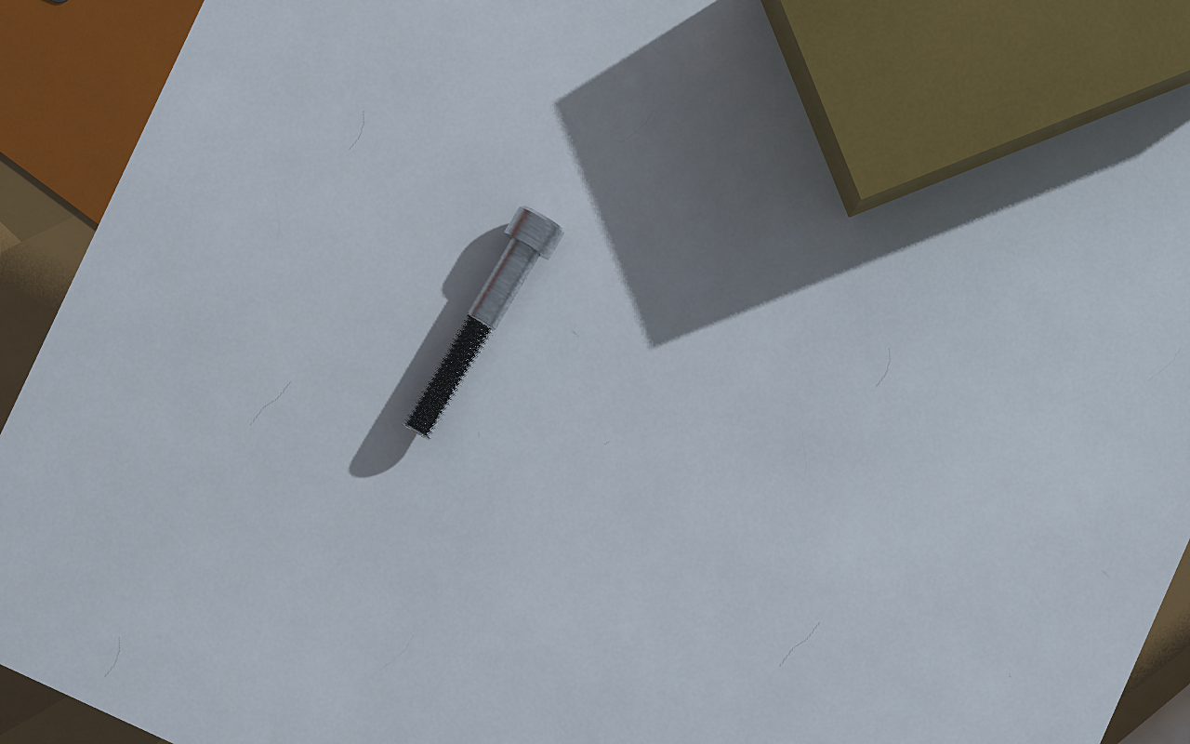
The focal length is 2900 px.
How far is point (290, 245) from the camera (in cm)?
51.4
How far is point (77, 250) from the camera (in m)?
0.742
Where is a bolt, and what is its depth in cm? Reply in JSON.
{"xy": [487, 311], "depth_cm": 50.6}
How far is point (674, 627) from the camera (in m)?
0.509
